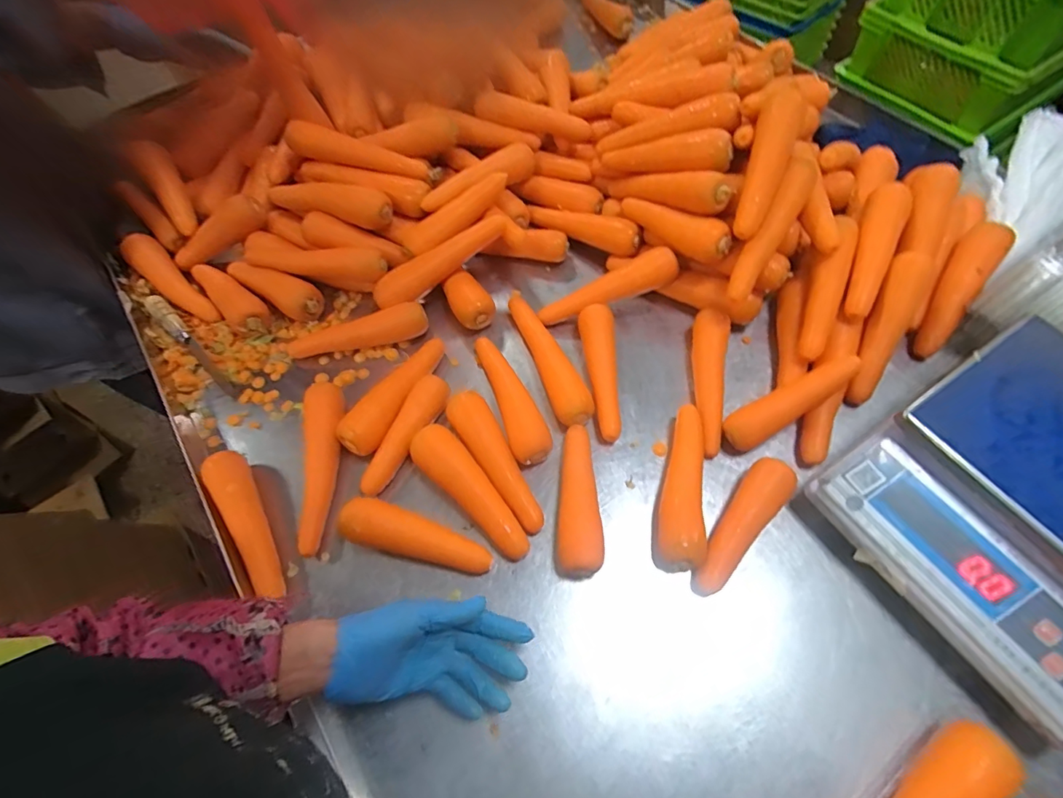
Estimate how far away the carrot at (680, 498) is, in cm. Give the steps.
Opposite edges: (680, 406), (679, 570)
Real size ≈ 17.9 cm
Size in pixels = √((680 - 679)² + (570 - 406)²) = 164 px
Focal length ≈ 490 px
Depth = focal length · real size / size in pixels = 490 · 17.9 / 164 = 53.5 cm
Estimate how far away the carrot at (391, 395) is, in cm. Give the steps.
Opposite edges: (432, 338), (350, 452)
Real size ≈ 17.1 cm
Size in pixels = √((432 - 350)² + (452 - 338)²) = 140 px
Depth = focal length · real size / size in pixels = 490 · 17.1 / 140 = 59.9 cm
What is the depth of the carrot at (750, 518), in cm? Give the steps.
Opposite edges: (785, 463), (691, 585)
Real size ≈ 16.2 cm
Size in pixels = √((785 - 691)² + (585 - 463)²) = 154 px
Depth = focal length · real size / size in pixels = 490 · 16.2 / 154 = 51.5 cm
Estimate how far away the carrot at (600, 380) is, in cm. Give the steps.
Opposite edges: (590, 304), (616, 441)
Real size ≈ 17.3 cm
Size in pixels = √((616 - 590)² + (441 - 304)²) = 139 px
Depth = focal length · real size / size in pixels = 490 · 17.3 / 139 = 61.0 cm
